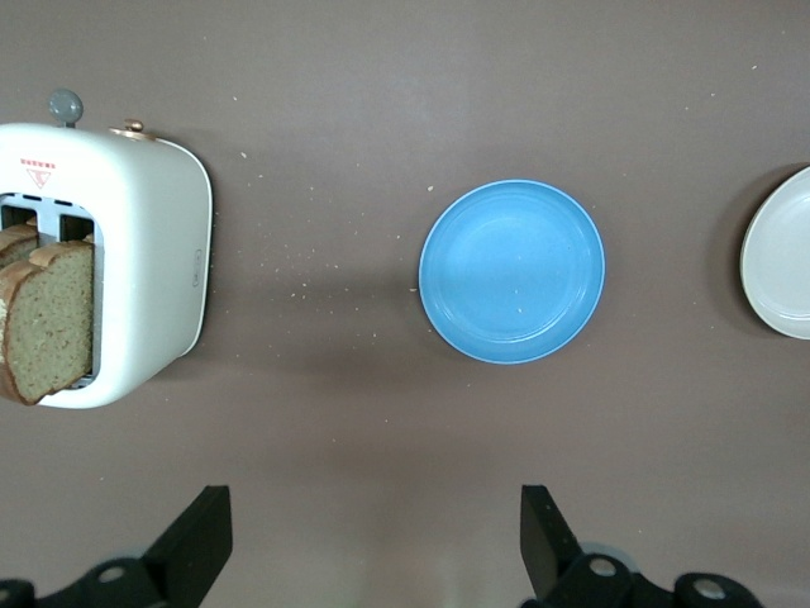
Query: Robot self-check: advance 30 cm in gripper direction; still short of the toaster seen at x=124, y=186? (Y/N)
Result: N
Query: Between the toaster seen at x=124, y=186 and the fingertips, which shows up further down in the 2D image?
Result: the fingertips
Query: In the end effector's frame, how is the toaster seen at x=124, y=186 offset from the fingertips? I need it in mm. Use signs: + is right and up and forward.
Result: [-203, 136, 213]
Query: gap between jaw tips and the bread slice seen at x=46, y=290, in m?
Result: 0.309
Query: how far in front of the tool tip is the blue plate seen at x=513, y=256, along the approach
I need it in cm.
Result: 37.9
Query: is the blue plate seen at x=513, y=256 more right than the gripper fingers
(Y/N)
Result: Y
